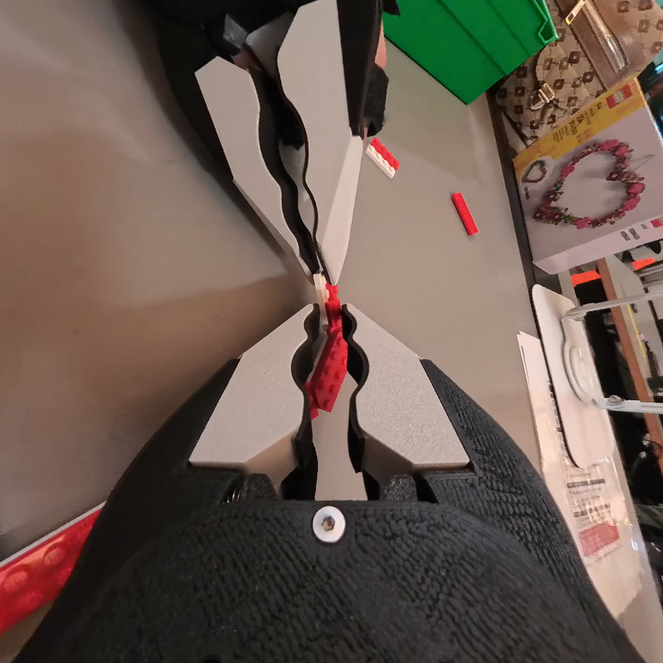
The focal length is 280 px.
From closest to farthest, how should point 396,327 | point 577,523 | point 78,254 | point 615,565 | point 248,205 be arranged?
point 78,254 < point 248,205 < point 396,327 < point 577,523 < point 615,565

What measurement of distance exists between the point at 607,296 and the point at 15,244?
1766 mm

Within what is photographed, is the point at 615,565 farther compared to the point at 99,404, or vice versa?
the point at 615,565

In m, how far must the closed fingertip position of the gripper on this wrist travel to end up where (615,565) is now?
0.444

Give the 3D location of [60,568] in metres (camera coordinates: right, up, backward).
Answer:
(-0.084, -0.073, -0.086)

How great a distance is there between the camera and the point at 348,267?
19.3cm

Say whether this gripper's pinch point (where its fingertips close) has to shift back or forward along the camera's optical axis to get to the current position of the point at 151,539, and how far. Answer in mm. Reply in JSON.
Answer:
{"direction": "back", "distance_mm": 102}

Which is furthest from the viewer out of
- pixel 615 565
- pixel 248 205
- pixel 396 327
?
pixel 615 565

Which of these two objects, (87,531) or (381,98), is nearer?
(87,531)

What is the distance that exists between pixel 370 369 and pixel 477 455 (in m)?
0.037

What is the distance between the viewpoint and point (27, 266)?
0.102 meters

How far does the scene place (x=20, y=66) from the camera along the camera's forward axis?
115 mm

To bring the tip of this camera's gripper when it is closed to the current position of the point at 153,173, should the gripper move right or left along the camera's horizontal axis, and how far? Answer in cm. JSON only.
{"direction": "left", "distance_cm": 8.6}

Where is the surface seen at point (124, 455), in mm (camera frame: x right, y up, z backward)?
(-78, -47, -105)

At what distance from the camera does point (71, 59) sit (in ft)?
0.415

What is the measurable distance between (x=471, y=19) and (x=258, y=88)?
0.339 meters

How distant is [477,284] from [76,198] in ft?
1.017

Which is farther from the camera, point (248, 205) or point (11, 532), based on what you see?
point (248, 205)

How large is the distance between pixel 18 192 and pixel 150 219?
0.042m

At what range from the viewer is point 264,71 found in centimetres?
12.8

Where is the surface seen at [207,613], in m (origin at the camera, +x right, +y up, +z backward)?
(-0.018, -0.041, -0.041)

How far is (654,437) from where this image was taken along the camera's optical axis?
42.30 inches

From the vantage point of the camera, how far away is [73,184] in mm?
116

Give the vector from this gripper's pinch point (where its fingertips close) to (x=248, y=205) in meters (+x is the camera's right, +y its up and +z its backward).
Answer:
(-0.048, 0.059, -0.007)

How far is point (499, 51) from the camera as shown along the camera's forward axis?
0.325 meters

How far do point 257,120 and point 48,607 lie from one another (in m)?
0.185

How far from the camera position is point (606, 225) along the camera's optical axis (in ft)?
1.095
